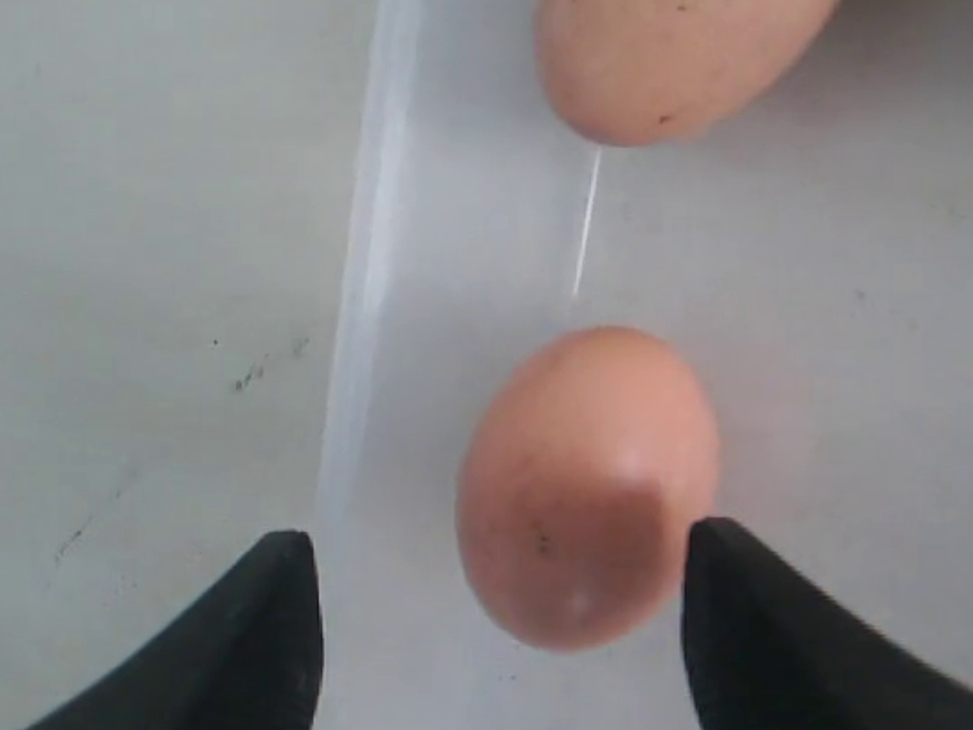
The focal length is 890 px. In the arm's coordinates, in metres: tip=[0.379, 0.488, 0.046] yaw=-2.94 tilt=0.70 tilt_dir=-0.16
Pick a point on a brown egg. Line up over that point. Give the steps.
Brown egg: at (588, 478)
Spot straight below the gripper: (576, 552)
Gap right in the image: about 0.001 m
Gap up in the image: about 0.011 m
Image right, in the arm's axes = (cos(yaw), sin(yaw)) = (cos(-2.94), sin(-2.94)) = (-0.980, -0.200)
Image up, in the arm's axes = (-sin(yaw), cos(yaw)) = (0.200, -0.980)
Move = gap right * image right + gap up * image up = 0.001 * (-0.980, -0.200) + 0.011 * (0.200, -0.980) = (0.001, -0.011) m
Target = tip + move = (0.379, 0.488) + (0.001, -0.011) = (0.380, 0.477) m
Distance to move = sqrt(0.001^2 + (-0.011)^2) = 0.011 m
Lined up before moving (within 0.02 m)? 0.011 < 0.02, so yes
